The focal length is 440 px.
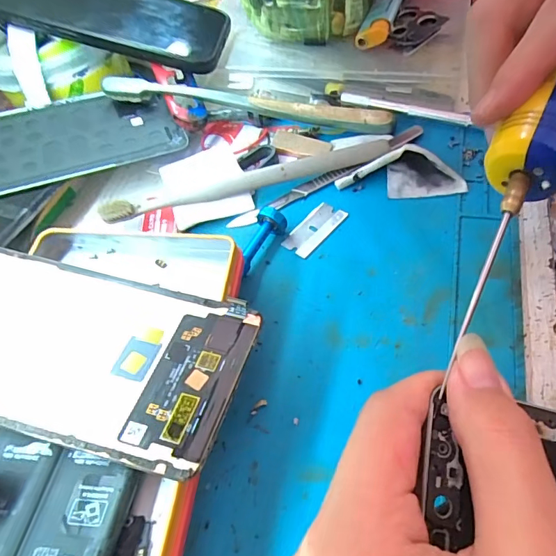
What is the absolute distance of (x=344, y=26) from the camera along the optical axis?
0.979 ft

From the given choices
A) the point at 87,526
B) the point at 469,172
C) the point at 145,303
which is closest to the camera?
the point at 87,526

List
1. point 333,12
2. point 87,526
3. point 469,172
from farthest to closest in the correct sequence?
1. point 333,12
2. point 469,172
3. point 87,526

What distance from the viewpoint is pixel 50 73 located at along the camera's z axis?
308 mm

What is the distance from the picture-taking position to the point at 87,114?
0.298 meters

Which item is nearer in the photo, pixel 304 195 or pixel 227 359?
pixel 227 359

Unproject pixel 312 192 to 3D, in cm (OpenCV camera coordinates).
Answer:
(2.3, -5.2, 26.9)

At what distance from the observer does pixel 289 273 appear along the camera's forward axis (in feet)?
0.782

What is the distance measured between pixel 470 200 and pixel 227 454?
7.30 inches

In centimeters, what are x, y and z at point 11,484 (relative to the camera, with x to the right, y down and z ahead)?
(-9.4, 7.6, 17.7)

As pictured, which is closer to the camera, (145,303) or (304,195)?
(145,303)

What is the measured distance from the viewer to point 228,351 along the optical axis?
184mm

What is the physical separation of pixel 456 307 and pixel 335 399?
0.074 metres

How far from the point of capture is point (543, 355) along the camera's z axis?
0.184 meters

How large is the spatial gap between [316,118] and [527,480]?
0.244m

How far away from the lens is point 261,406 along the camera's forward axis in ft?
0.655

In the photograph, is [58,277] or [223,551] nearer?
[223,551]

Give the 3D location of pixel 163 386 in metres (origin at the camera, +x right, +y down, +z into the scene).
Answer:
(-0.043, 0.043, 0.180)

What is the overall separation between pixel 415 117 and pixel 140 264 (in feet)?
0.637

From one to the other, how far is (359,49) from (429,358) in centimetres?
22.0

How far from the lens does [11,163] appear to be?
278 mm

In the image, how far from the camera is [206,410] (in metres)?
0.172
